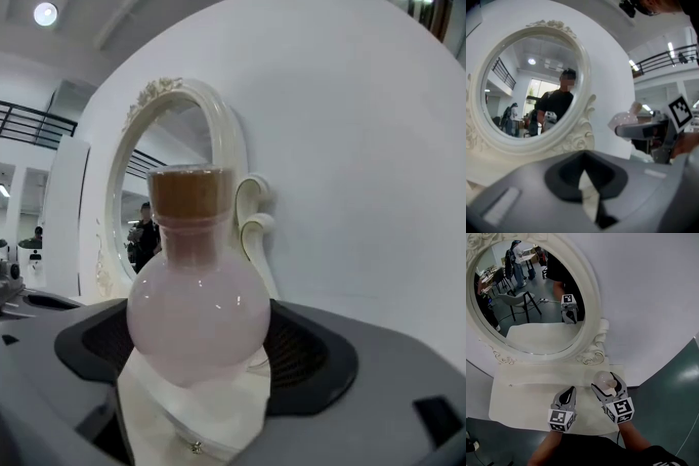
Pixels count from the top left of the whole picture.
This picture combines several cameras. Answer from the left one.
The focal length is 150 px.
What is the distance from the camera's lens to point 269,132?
0.823 ft

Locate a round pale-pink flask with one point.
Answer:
[197,311]

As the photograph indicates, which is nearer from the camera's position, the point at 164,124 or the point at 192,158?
the point at 192,158

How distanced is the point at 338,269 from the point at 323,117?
239 mm

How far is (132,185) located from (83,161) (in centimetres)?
93.4

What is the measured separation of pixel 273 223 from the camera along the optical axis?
0.776 feet

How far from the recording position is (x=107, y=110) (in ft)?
2.35

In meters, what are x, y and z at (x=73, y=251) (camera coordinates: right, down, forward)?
(-1.115, 0.152, 0.744)

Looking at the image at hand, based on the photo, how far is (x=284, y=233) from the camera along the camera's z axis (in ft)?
0.80

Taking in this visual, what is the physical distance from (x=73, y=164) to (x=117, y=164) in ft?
2.76

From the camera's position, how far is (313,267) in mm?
225

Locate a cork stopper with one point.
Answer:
(187, 196)

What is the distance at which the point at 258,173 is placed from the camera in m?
0.26

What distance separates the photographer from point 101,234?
433mm

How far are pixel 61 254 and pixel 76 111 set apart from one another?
13.909 ft

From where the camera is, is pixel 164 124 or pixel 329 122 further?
pixel 164 124

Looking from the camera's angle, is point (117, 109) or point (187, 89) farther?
point (117, 109)

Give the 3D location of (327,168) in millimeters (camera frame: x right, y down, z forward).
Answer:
(147, -95, 217)

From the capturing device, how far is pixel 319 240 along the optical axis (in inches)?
8.76
